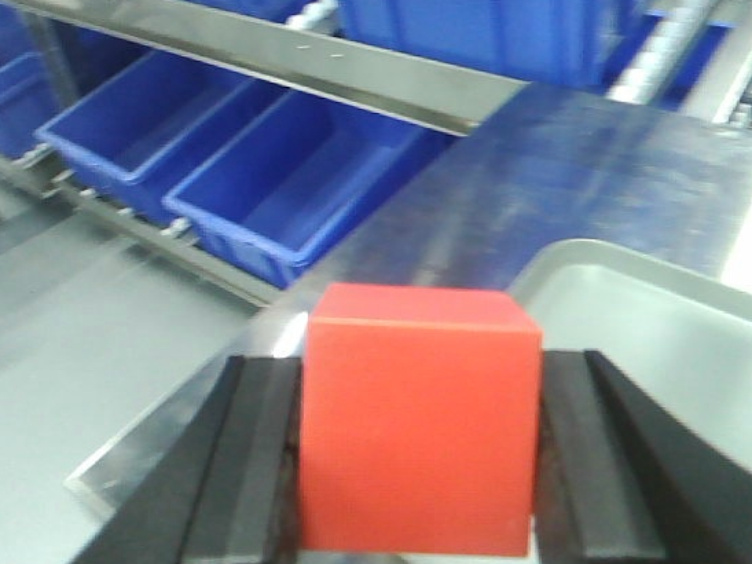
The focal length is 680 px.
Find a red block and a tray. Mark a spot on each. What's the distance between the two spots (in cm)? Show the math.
Red block: pixel (419, 418), depth ≈ 10.2 cm
Tray: pixel (715, 363), depth ≈ 37.4 cm
Offset in the image plane ≈ 17.3 cm
Depth offset = 37.4 − 10.2 = 27.2 cm
Total distance = √(offset in the image plane² + depth offset²) = √(17.3² + 27.2²) = 32.2 cm
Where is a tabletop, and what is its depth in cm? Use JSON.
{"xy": [564, 171], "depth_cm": 54.0}
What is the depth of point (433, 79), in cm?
75.3
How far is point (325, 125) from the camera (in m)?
1.49
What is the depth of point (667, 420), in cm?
9.7
